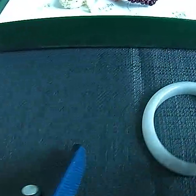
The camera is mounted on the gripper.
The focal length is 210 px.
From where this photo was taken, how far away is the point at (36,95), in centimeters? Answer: 16.4
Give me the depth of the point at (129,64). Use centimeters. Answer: 17.0
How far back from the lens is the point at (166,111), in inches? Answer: 5.7
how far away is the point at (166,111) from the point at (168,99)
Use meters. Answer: 0.010
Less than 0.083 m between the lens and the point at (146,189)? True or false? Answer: False.
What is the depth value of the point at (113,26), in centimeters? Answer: 15.8
